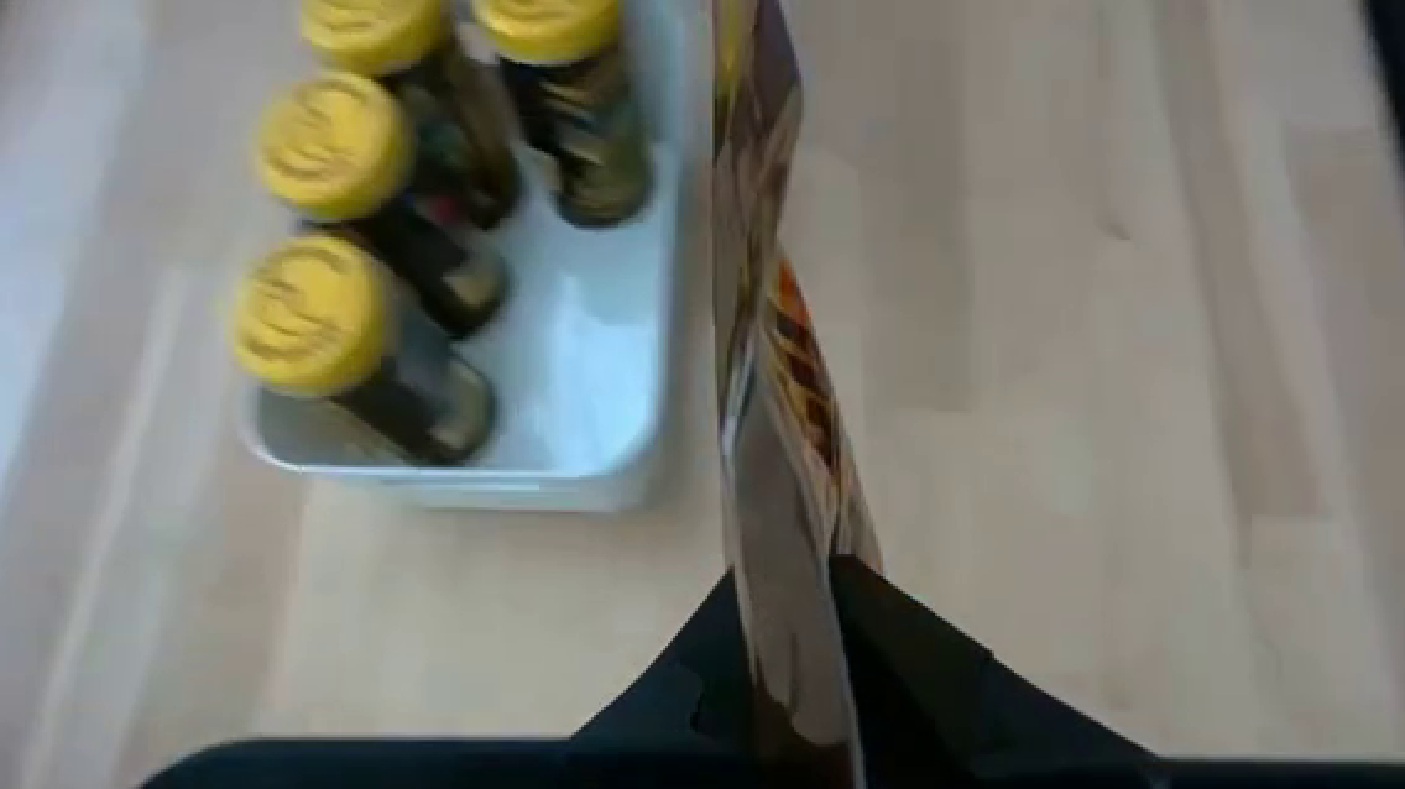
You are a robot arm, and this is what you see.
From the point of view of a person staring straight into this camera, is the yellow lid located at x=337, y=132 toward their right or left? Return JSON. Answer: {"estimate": "right"}
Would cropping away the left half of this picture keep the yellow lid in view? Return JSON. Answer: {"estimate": "no"}
